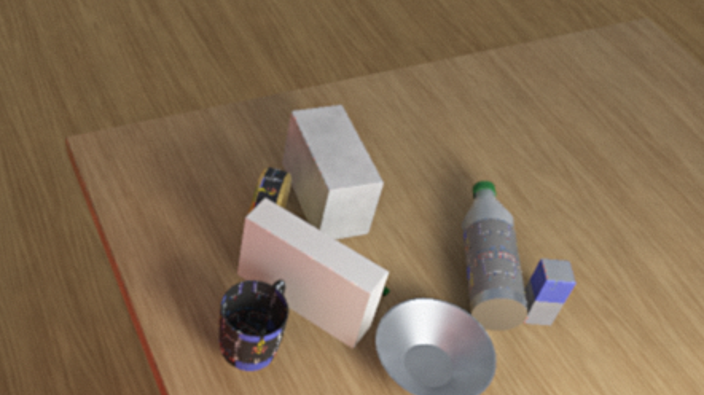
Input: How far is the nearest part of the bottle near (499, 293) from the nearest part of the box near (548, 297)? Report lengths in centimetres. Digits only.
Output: 0.6
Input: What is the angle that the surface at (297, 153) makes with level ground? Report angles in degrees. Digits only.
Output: 90
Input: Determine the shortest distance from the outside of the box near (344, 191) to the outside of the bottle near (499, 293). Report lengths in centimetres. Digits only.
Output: 11.8
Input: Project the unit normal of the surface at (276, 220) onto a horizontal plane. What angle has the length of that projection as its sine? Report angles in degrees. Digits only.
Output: 0
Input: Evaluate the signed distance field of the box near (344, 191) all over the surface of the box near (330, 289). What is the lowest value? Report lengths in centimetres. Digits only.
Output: 6.7
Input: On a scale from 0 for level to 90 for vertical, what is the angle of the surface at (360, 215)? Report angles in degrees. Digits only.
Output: 90
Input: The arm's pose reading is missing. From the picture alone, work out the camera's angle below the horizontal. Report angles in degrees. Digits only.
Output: 46
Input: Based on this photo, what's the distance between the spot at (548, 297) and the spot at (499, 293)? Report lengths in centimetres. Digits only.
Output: 6.3
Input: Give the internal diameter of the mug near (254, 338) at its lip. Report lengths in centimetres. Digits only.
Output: 7.1
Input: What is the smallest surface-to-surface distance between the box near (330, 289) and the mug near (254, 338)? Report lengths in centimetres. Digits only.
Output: 0.7
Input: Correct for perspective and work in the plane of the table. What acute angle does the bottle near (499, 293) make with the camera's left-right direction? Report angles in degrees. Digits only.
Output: 89
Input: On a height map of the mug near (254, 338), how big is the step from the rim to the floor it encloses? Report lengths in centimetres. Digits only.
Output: 7.1
